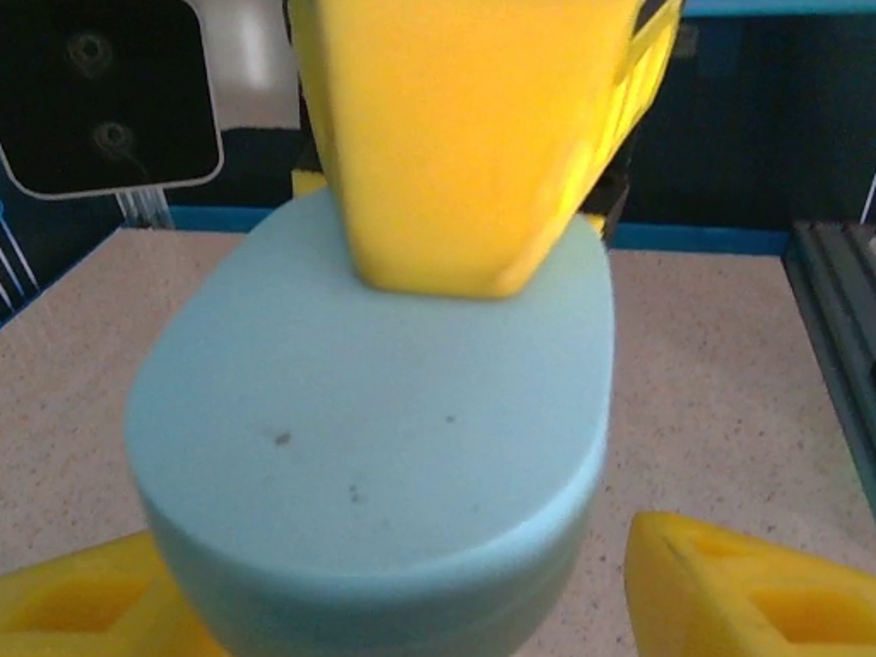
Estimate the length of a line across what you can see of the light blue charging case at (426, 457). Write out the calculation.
Actual size ≈ 3.5 cm
Edge pixels: (127, 425), (597, 476)
Apparent size = √((597 - 127)² + (476 - 425)²) = 473 px
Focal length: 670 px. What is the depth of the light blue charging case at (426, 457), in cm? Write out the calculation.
Distance from the camera = focal length · actual size / apparent size = 670 · 3.5 / 473 = 5.0 cm
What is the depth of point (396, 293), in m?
0.061
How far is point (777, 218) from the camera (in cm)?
65.3
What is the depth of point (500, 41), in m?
0.063
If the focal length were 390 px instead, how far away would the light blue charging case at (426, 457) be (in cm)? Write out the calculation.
Distance from the camera = focal length · actual size / apparent size = 390 · 3.5 / 473 = 2.9 cm
